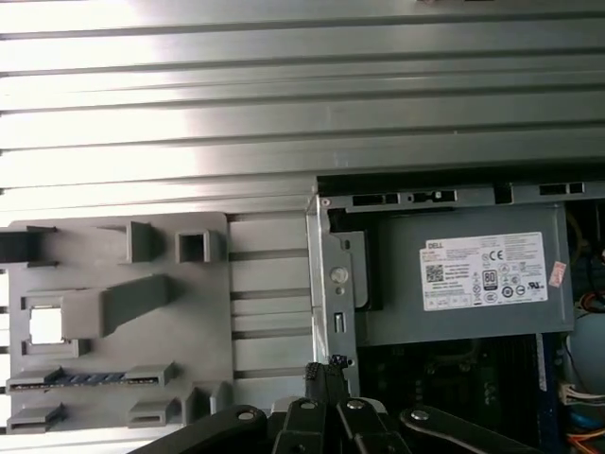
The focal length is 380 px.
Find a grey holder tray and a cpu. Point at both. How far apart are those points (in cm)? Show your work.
Grey holder tray: at (188, 313), depth ~ 37.3 cm
Cpu: at (44, 324), depth ~ 35.7 cm
Difference in the image plane ~ 13.5 cm
Depth difference = 37.3 - 35.7 = 1.6 cm
Straight-line distance = sqrt(difference in the image plane**2 + depth difference**2) = sqrt(13.5**2 + 1.6**2) = 13.6 cm
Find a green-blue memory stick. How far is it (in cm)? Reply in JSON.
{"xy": [81, 377], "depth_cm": 35.8}
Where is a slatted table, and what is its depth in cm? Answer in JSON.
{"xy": [284, 95], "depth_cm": 38.9}
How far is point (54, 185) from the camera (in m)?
0.382
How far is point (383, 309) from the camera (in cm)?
22.5
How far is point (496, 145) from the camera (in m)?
0.390
